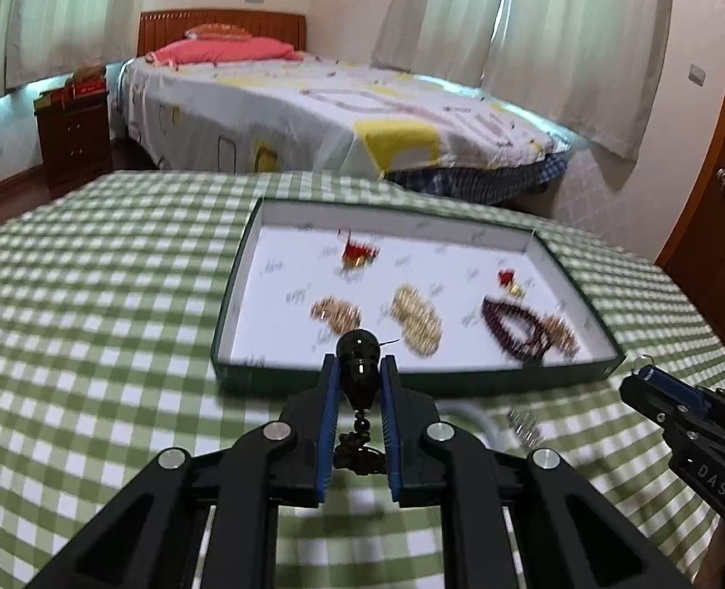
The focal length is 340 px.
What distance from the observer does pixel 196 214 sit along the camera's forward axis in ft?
1.126

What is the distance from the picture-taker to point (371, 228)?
363 mm

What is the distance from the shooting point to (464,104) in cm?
116.9

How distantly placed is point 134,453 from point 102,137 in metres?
2.025

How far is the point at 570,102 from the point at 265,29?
216.6 cm

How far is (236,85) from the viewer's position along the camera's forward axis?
67.2cm

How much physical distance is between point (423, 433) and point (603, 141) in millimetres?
1749

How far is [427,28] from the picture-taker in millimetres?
1486

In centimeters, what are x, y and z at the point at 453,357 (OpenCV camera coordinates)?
(7.0, 4.9, 25.3)

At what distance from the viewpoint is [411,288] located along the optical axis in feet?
0.966

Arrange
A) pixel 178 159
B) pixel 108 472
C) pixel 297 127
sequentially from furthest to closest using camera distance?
pixel 178 159
pixel 297 127
pixel 108 472

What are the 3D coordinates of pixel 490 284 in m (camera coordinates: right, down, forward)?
(0.132, -0.010, 0.338)

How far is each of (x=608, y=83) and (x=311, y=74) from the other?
4.349 ft

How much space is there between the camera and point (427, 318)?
260 millimetres

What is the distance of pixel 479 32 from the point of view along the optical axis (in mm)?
1322

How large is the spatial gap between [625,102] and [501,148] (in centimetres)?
88.8

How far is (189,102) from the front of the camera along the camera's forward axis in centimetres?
81.4

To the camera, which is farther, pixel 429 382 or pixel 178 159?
pixel 178 159

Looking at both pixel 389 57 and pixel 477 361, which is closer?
pixel 477 361

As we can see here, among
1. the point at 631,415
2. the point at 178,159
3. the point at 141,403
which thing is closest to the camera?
the point at 141,403

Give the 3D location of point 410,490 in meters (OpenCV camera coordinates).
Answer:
(0.010, 0.043, 0.066)

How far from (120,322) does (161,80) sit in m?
1.302

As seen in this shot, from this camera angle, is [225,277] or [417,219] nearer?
[225,277]
